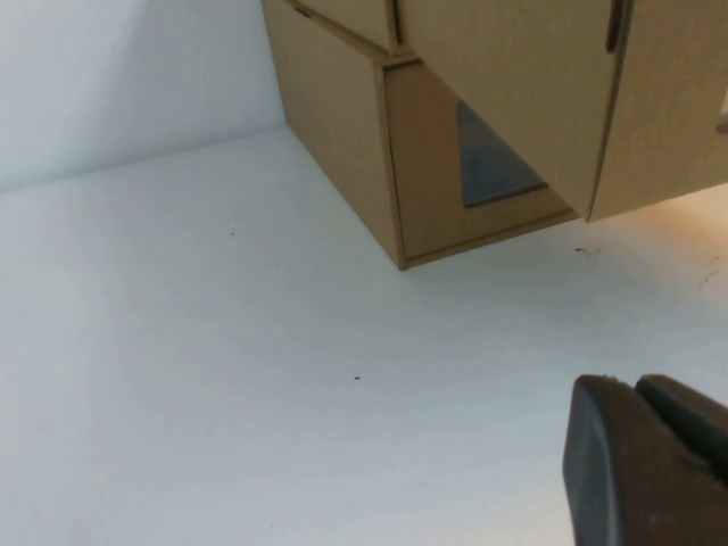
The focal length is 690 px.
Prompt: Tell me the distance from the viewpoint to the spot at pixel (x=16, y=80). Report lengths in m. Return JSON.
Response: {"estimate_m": 0.598}

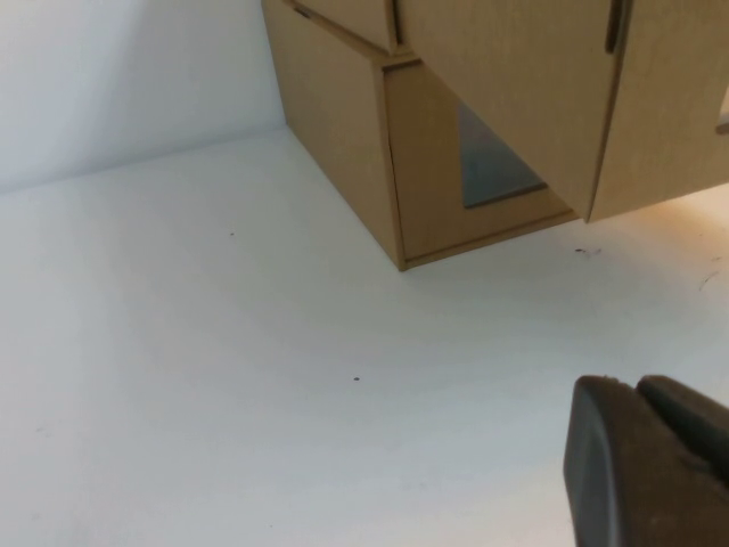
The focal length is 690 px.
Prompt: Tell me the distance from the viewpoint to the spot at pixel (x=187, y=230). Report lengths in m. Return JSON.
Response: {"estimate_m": 0.539}

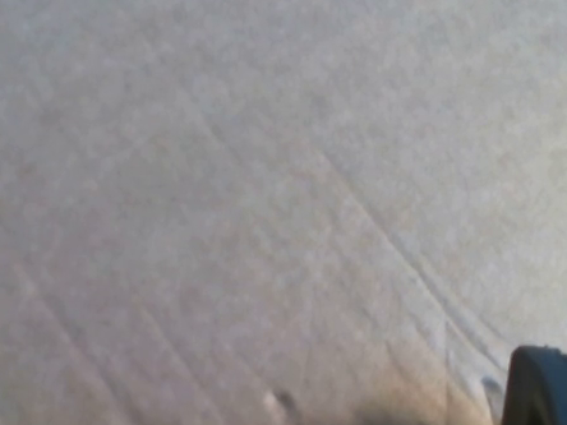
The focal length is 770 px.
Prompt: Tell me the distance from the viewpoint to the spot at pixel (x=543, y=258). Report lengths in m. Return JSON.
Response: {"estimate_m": 0.109}

